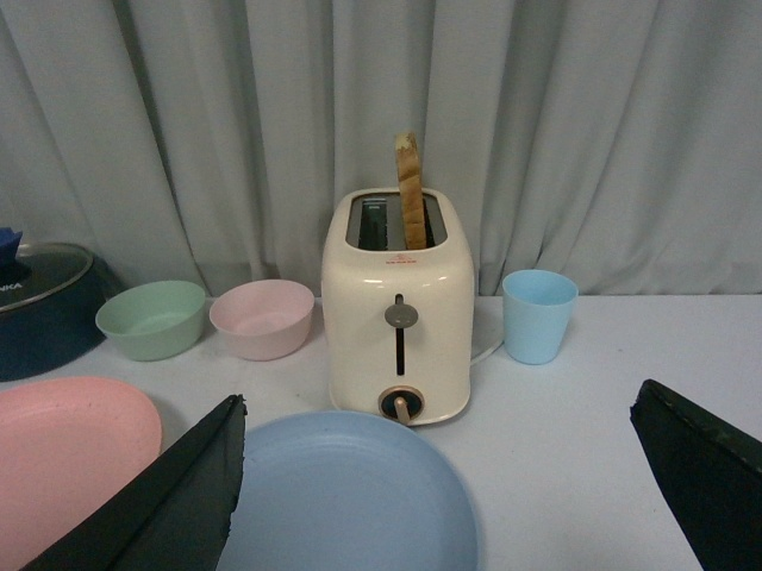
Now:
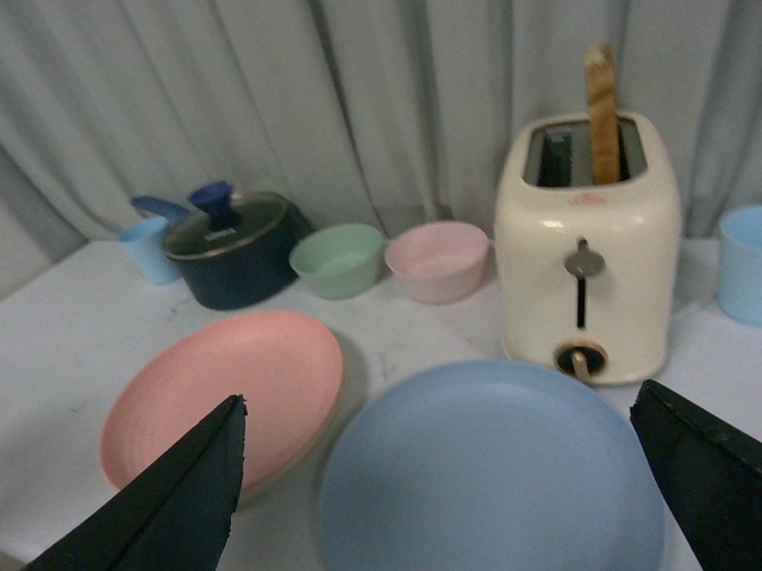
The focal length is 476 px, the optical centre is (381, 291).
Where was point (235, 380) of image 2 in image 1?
[18, 461]
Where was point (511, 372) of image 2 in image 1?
[340, 423]
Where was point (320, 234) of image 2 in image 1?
[133, 292]
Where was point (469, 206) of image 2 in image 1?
[295, 264]
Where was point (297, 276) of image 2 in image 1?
[103, 337]
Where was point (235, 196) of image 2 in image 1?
[23, 246]
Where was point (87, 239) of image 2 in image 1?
out of view
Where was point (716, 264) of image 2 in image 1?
[501, 317]
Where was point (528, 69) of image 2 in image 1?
[347, 145]
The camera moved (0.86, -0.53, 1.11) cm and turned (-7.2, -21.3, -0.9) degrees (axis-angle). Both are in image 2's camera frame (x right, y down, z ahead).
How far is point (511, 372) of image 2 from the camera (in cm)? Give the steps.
In image 1: (340, 423)
Lens distortion: small
With the camera's turn undone = (340, 423) rotated by (7.2, 21.3, 0.9) degrees = (518, 364)
Shift in y = 364 - 372 = -8 px, too small to triangulate
Depth ~ 39.5 cm
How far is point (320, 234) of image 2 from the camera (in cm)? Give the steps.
In image 1: (133, 292)
Lens distortion: small
With the camera's turn undone = (133, 292) rotated by (7.2, 21.3, 0.9) degrees = (329, 232)
Shift in x = 329 - 320 = 9 px, too small to triangulate
Depth ~ 62.4 cm
